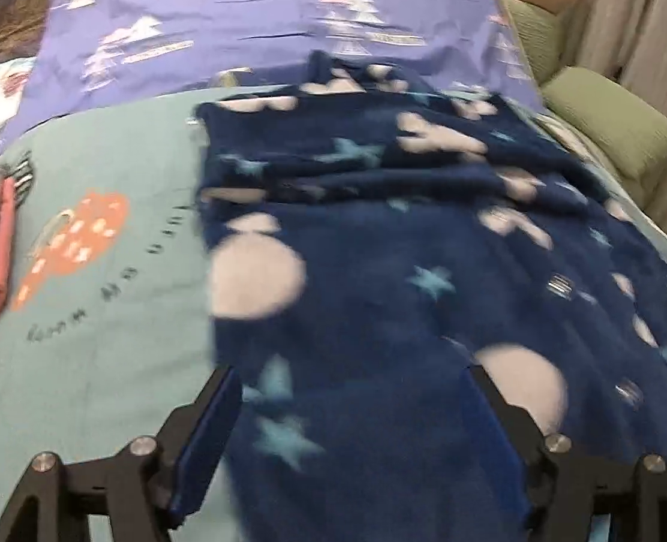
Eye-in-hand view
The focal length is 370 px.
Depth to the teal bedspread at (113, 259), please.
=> 0.236 meters
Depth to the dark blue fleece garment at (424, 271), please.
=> 0.218 meters
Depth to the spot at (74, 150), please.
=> 0.394 meters
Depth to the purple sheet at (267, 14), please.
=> 0.764 meters
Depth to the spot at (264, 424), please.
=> 0.142 meters
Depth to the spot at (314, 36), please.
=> 0.756 meters
